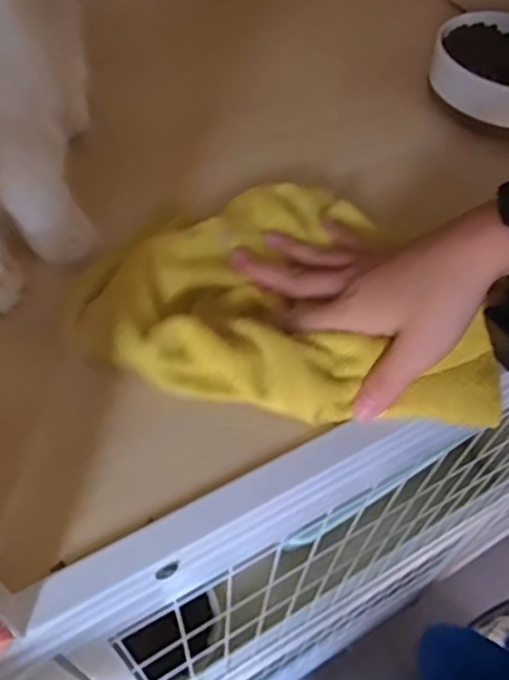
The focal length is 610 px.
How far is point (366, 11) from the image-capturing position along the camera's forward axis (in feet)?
2.52

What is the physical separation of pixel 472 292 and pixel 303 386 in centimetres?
10.2

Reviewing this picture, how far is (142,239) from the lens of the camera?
40.3cm

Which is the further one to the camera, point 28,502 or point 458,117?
point 458,117

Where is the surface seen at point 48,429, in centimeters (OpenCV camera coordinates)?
(-11.1, 4.7, 34.6)

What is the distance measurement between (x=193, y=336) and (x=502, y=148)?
345mm

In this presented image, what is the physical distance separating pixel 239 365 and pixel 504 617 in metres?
1.24

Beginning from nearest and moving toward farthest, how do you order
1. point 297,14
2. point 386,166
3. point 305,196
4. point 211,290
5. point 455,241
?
point 455,241 < point 211,290 < point 305,196 < point 386,166 < point 297,14

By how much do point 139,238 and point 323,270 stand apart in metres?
0.12

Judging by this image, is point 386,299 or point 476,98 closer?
point 386,299

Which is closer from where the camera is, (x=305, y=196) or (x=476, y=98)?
(x=305, y=196)

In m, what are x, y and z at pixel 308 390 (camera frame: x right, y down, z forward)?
(0.029, 0.027, 0.336)

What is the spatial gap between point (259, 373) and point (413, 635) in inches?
55.97

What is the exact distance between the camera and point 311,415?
1.114 ft

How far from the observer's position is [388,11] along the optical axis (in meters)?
0.74

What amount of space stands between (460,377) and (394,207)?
0.630ft

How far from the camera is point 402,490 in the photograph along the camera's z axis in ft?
1.64

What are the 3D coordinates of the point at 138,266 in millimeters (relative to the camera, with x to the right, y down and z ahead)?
(-68, -44, 363)

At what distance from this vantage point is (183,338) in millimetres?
342

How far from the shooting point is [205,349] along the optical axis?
0.34 metres

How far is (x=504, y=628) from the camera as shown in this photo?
1.30 metres

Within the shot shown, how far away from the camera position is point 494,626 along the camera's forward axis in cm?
130.2

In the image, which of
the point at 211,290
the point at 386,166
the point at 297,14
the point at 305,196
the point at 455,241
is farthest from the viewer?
the point at 297,14
